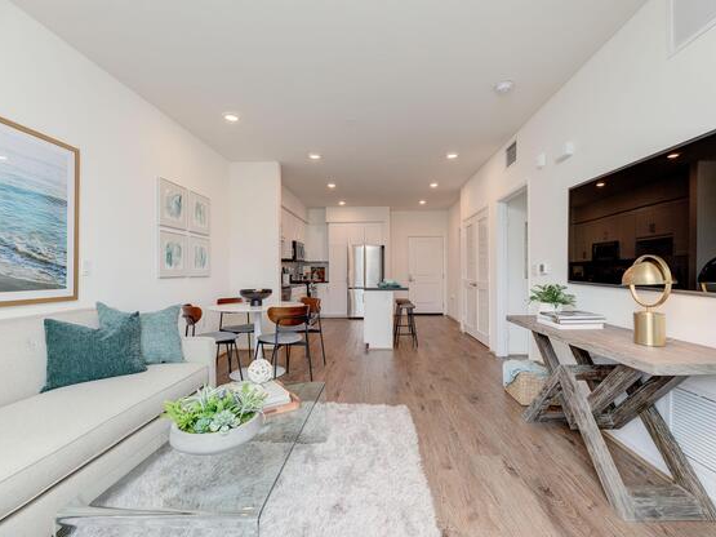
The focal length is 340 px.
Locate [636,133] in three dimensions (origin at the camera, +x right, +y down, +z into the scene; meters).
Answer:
(1.71, -0.83, 2.03)

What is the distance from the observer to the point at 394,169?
5252 millimetres

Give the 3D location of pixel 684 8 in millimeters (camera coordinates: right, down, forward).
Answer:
(1690, -1344, 1698)

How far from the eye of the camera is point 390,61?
2.57 meters

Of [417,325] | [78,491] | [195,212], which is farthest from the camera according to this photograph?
[417,325]

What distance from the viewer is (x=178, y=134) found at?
3.80 meters

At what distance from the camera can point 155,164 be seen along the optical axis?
3.46 meters

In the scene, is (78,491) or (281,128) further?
(281,128)

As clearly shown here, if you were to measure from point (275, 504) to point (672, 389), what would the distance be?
6.93 feet

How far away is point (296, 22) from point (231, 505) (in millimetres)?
2564

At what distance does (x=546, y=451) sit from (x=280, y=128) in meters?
3.77

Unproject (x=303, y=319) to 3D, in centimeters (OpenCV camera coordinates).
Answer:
(-54, 52, 353)

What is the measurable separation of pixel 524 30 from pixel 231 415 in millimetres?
2789

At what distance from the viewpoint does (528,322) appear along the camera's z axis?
8.24 ft

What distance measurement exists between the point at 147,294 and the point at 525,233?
445cm

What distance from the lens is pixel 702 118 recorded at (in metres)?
1.60

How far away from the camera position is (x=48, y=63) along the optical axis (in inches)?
93.2

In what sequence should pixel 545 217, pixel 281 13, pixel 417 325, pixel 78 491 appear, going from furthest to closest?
1. pixel 417 325
2. pixel 545 217
3. pixel 281 13
4. pixel 78 491

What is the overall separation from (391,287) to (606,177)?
3.15 m

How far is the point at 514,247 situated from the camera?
452 centimetres

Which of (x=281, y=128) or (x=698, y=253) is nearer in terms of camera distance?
(x=698, y=253)

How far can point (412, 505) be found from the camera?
5.35ft

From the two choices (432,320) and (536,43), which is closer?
(536,43)
